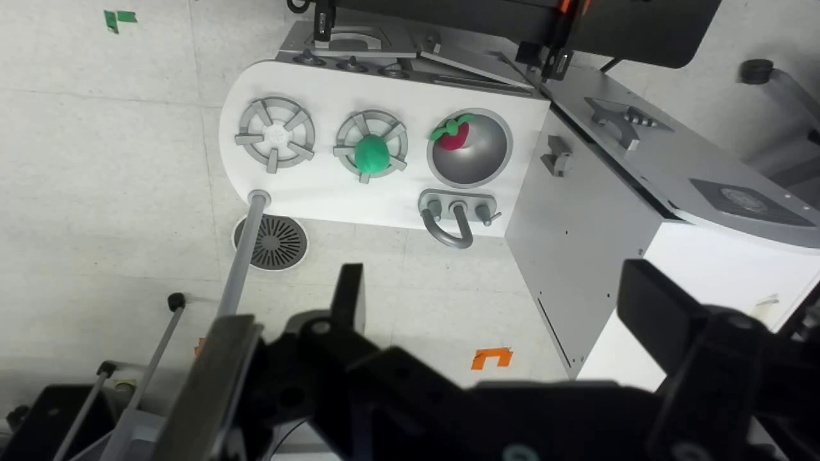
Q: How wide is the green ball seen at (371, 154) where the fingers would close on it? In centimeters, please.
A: approximately 6.4 centimeters
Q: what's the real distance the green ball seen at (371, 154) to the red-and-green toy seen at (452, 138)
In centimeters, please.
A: approximately 16.3 centimeters
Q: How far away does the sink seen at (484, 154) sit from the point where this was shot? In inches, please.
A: approximately 35.8 inches
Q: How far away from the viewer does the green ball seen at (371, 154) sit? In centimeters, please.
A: approximately 82.0 centimeters
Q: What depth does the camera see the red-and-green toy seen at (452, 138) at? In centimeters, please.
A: approximately 87.9 centimeters
